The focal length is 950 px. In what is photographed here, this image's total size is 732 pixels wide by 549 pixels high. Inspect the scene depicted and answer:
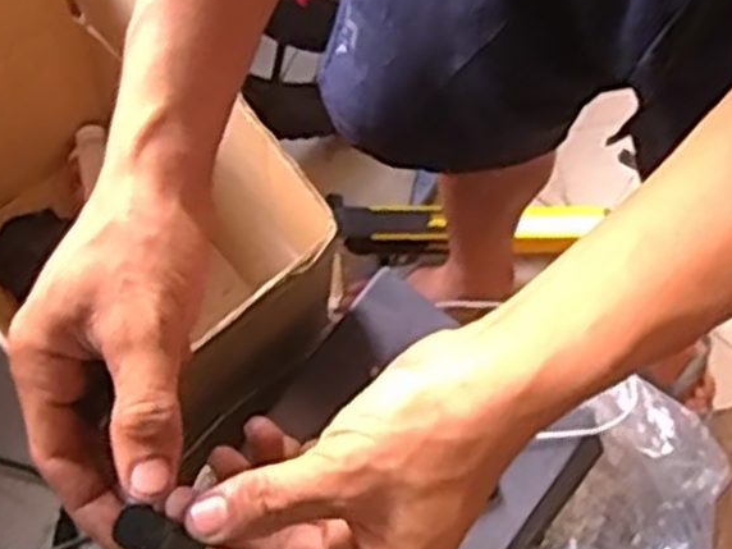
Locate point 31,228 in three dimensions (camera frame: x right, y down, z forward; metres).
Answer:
(-0.451, -0.062, 1.233)

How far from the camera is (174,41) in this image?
37.3 cm

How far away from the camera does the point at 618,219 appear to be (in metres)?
0.371

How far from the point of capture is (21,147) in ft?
3.868

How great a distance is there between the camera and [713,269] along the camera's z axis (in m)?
0.349

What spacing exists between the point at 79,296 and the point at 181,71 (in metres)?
0.098

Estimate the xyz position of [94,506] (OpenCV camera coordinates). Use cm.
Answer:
(-10.8, 9.2, 36.6)

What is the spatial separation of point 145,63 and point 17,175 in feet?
3.013

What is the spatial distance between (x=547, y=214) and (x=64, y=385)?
0.996m

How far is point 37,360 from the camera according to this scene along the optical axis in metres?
0.353

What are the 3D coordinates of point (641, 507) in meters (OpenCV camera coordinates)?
(0.254, 0.219, 0.933)

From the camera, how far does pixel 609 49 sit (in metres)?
0.646

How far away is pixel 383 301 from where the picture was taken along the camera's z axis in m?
0.872

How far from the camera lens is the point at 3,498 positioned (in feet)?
3.753

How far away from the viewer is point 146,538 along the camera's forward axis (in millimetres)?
355

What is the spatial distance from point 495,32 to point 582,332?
335mm
